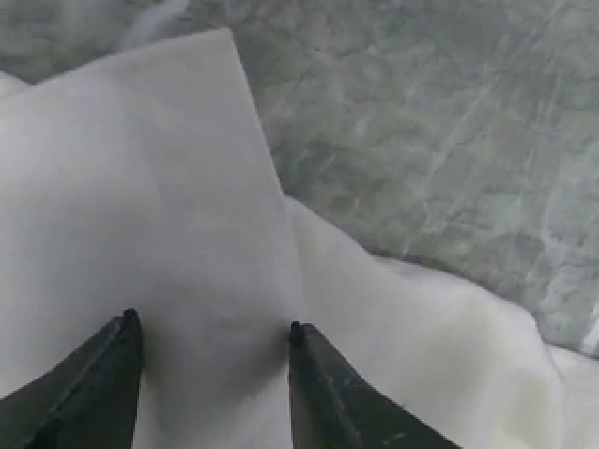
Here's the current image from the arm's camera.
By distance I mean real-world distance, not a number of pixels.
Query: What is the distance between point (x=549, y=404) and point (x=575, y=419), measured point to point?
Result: 1.5 cm.
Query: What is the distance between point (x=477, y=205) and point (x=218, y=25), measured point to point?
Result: 7.7 cm.
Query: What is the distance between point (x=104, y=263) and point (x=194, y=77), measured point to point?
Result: 4.1 cm.
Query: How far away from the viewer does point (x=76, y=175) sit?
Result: 14.0 cm.
